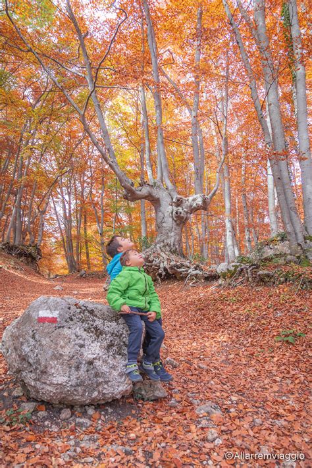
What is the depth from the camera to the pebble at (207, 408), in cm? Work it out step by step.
Opposite edges: (195, 410), (220, 408)
True span parallel to the image plane ≈ 25.2 cm
Apparent span = √((220 - 195)² + (410 - 408)²) = 25 px
Focal length ≈ 250 px
Depth = focal length · true span / apparent span = 250 · 25.2 / 25 = 252.0 cm
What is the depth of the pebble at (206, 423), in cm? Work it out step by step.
Opposite edges: (197, 425), (215, 425)
True span parallel to the image plane ≈ 16.5 cm
Apparent span = 215 - 197 = 18 px
Depth = focal length · true span / apparent span = 250 · 16.5 / 18 = 229.2 cm
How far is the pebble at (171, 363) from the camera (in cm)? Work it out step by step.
Opposite edges: (165, 360), (178, 365)
True span parallel to the image plane ≈ 19.8 cm
Apparent span = √((178 - 165)² + (365 - 360)²) = 14 px
Depth = focal length · true span / apparent span = 250 · 19.8 / 14 = 353.6 cm
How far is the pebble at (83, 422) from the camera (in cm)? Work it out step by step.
Opposite edges: (75, 422), (92, 423)
True span parallel to the image plane ≈ 15.1 cm
Apparent span = √((92 - 75)² + (423 - 422)²) = 17 px
Depth = focal length · true span / apparent span = 250 · 15.1 / 17 = 222.1 cm
